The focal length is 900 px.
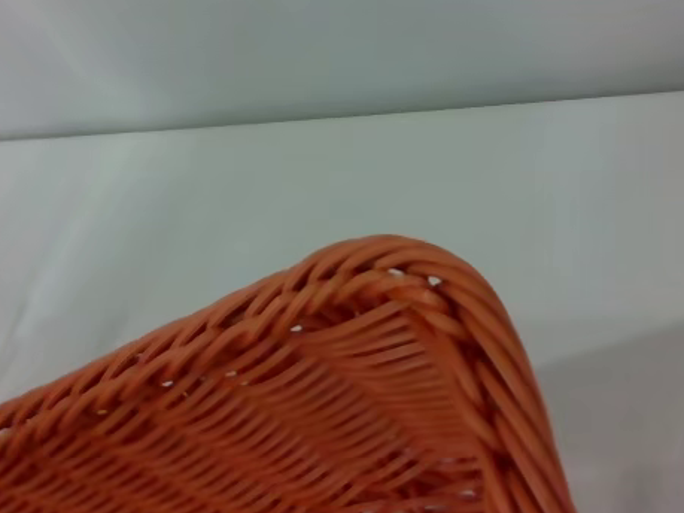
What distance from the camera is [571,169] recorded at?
1.295 feet

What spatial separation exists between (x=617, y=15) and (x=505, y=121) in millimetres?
69

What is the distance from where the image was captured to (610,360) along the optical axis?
1.105 feet

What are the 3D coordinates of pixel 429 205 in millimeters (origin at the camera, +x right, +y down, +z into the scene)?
(41, -24, 421)

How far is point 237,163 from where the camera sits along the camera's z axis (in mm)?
503

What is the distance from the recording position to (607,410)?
1.073 feet

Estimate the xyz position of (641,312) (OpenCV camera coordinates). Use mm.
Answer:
(113, 21, 343)

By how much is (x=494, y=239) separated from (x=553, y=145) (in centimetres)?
5.4

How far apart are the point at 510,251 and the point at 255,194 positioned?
0.515ft

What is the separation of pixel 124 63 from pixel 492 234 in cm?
23.6

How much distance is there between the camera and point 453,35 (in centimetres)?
41.9

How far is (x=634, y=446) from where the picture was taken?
316mm

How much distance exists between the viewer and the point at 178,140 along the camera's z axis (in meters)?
0.538

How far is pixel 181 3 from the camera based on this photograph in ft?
1.446

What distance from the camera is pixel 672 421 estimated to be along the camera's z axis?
315 millimetres

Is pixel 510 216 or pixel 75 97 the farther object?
pixel 75 97

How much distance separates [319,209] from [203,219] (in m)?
0.075

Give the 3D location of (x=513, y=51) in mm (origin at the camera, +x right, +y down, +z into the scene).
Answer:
(80, -96, 422)

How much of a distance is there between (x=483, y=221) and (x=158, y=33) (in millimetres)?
199
